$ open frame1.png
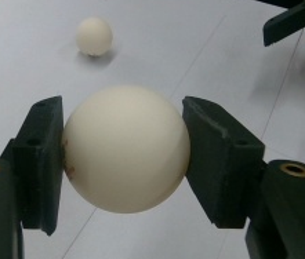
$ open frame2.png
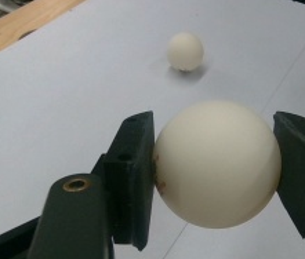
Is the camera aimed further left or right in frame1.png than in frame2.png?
right

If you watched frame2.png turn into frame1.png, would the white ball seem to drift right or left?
left

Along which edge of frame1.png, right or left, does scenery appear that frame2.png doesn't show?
right

